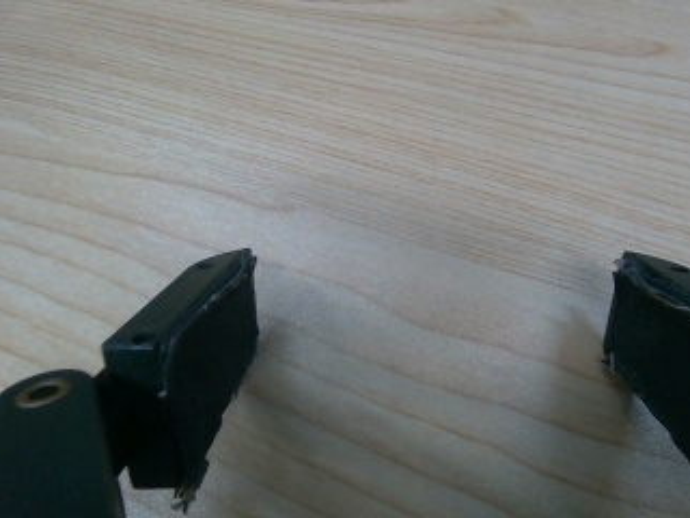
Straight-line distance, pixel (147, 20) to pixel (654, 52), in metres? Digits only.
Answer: 0.164
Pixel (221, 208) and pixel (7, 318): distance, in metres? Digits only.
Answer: 0.053
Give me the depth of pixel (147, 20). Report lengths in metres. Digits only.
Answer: 0.160
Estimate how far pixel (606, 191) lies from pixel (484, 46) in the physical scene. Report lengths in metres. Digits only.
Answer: 0.062
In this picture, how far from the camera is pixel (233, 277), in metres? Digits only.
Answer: 0.084
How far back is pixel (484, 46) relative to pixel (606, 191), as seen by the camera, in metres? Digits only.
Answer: 0.028
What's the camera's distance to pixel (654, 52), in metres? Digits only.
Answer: 0.138
